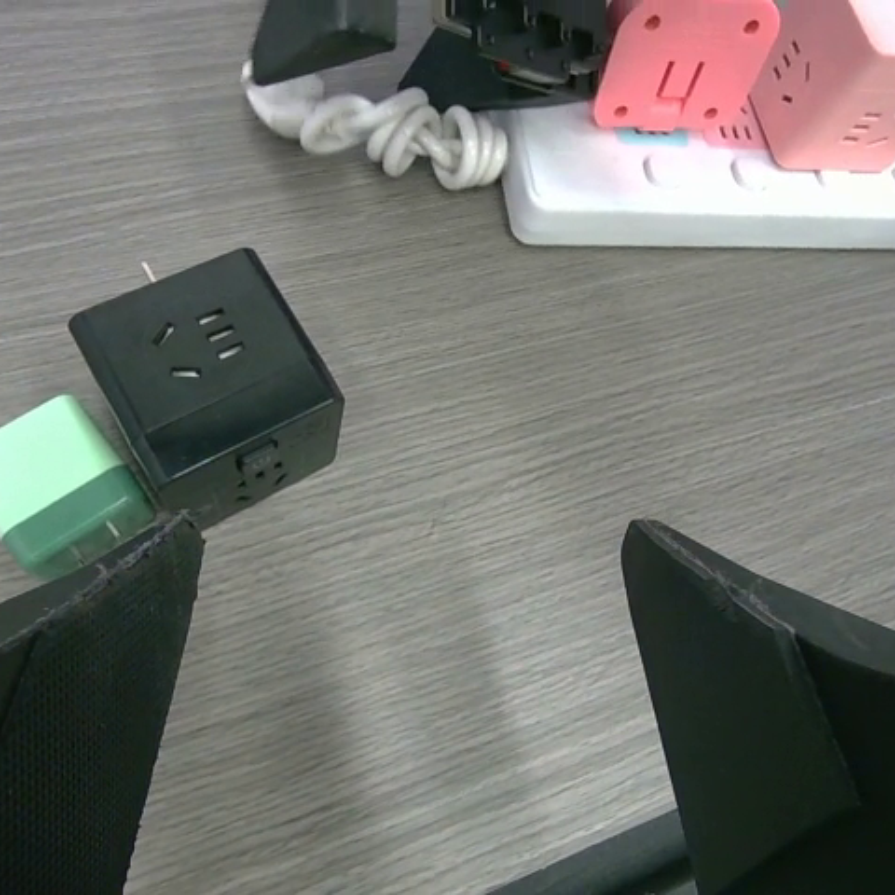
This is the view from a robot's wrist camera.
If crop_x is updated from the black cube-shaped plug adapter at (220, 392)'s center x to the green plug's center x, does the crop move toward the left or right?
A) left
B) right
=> A
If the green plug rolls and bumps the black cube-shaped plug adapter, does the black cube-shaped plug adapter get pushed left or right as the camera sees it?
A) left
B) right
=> B
